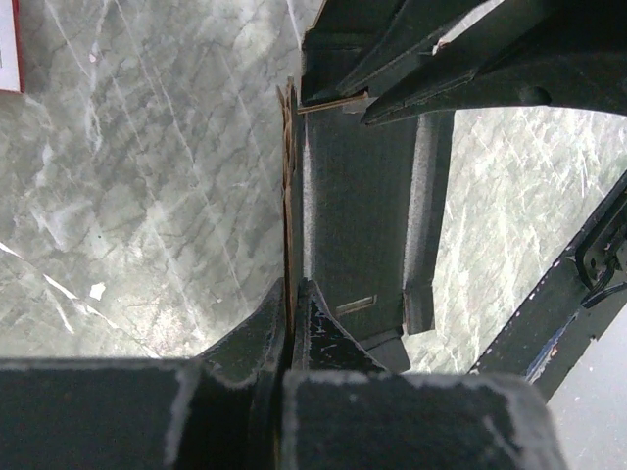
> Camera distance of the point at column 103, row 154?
19.2 cm.
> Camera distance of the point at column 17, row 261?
18.6 cm.
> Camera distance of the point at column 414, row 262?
28.1 cm.
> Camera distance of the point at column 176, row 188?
21.0 cm.
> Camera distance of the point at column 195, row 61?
20.2 cm.
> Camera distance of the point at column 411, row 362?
31.1 cm.
